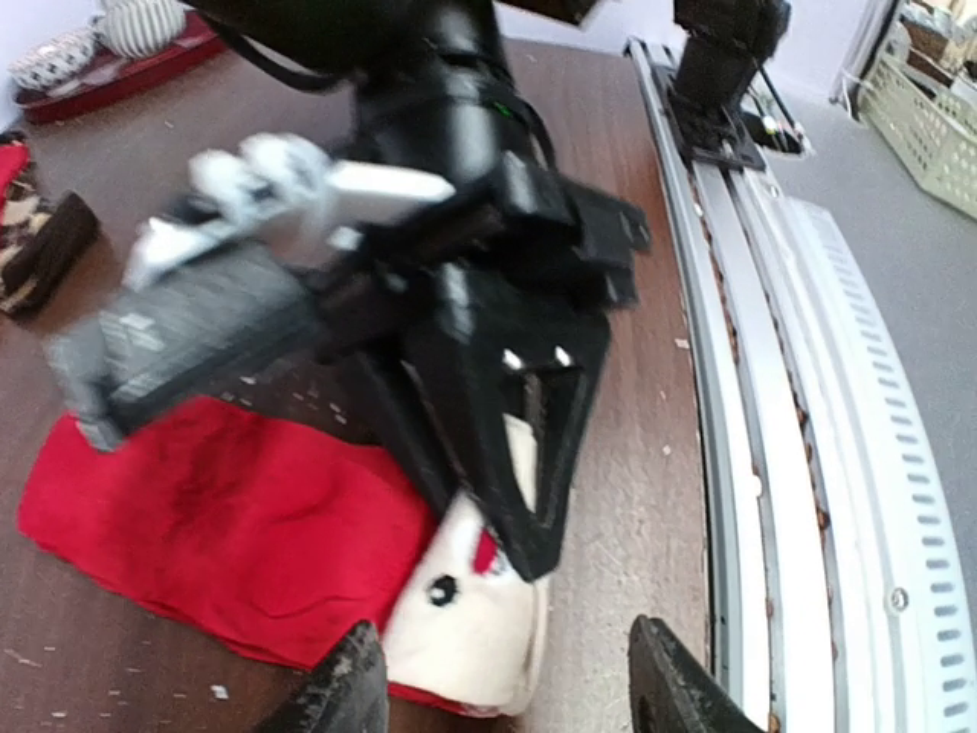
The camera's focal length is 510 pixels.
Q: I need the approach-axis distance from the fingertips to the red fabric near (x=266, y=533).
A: 48 mm
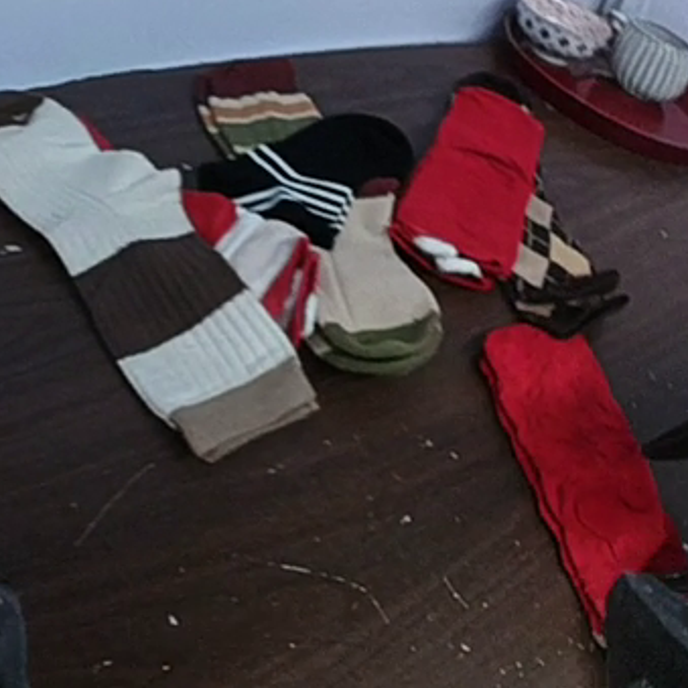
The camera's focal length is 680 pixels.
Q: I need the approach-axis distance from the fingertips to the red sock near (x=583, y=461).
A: 215 mm
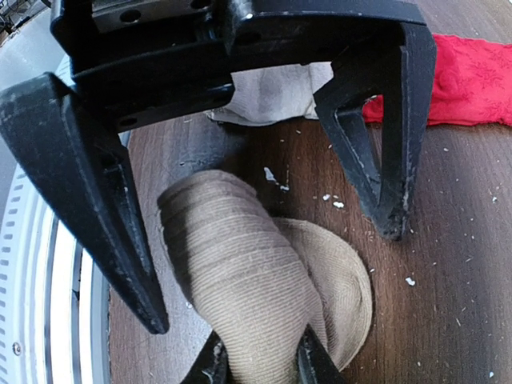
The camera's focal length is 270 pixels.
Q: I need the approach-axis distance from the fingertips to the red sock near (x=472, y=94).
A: 75 mm
